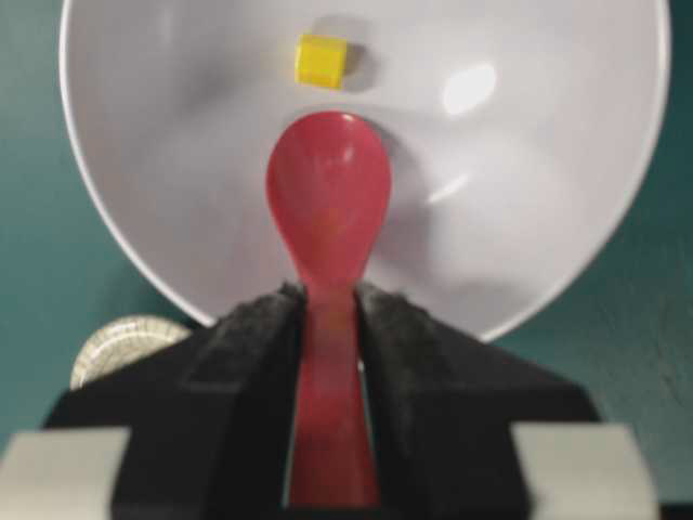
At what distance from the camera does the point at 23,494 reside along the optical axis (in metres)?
0.068

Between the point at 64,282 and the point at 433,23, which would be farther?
the point at 64,282

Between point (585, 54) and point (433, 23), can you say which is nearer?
point (585, 54)

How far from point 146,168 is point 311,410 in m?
0.102

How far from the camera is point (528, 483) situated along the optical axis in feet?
0.230

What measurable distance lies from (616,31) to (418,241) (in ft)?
0.268

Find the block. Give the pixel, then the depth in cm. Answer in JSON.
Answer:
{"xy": [321, 59], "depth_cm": 22.4}

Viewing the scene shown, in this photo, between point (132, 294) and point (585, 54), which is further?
point (132, 294)

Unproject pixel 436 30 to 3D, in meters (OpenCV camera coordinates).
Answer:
(0.030, -0.076, 0.224)

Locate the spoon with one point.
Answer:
[327,196]

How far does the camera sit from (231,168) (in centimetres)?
22.9

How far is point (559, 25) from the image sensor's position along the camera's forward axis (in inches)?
7.68

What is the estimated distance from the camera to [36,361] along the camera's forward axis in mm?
285

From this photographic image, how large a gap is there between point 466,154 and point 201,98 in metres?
0.086

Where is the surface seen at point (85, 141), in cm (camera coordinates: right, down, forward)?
(-7.1, -3.6, 19.5)

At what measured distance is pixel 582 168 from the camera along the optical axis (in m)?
0.182

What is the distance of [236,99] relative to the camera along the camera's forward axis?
22.9cm

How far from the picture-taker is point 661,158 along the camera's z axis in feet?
0.751

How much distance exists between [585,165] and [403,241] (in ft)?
0.207
